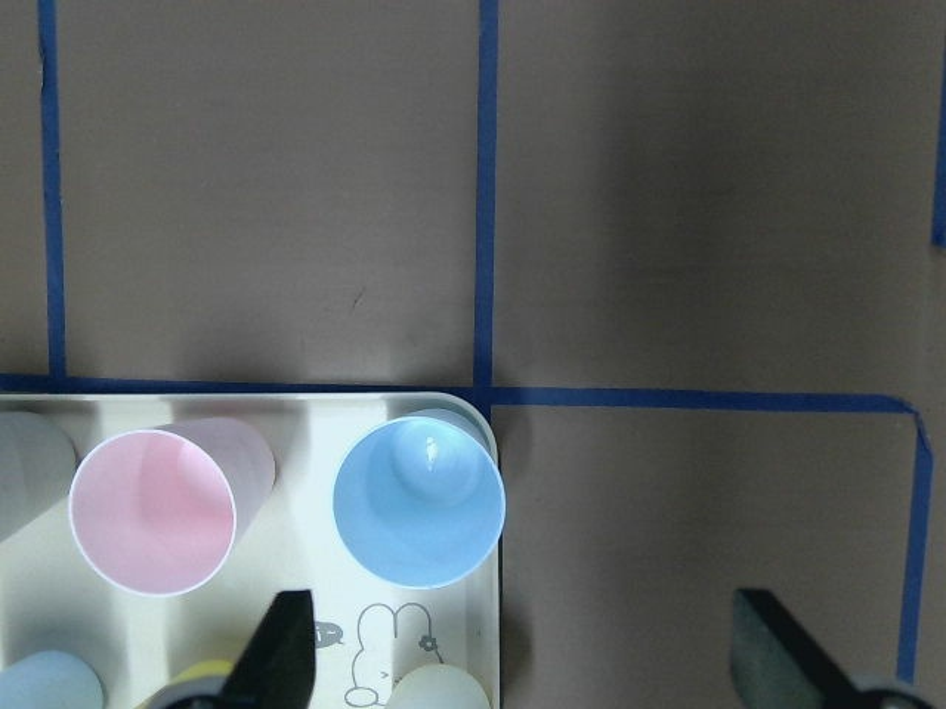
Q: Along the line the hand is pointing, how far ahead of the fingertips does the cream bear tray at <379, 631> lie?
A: about 8.4 inches
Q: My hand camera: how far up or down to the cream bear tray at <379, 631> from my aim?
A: down by 4.7 inches
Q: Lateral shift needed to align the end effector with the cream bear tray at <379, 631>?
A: left by 2.7 inches
